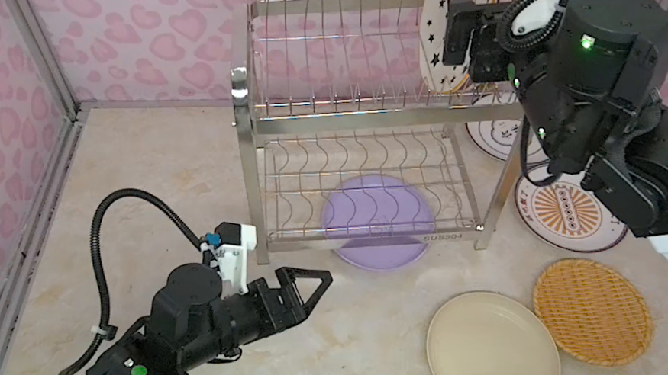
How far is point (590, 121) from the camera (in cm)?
40.2
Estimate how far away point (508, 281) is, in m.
0.96
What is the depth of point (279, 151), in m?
1.09
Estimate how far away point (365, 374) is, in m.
0.87
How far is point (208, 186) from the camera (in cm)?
109.1
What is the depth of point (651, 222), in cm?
38.0
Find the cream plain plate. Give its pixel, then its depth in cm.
(490, 357), 86.8 cm
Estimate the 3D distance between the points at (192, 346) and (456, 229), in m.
0.54
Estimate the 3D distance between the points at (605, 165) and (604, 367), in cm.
61.8
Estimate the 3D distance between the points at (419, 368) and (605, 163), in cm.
58.5
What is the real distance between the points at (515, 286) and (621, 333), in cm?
16.5
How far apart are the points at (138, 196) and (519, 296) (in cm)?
63.4
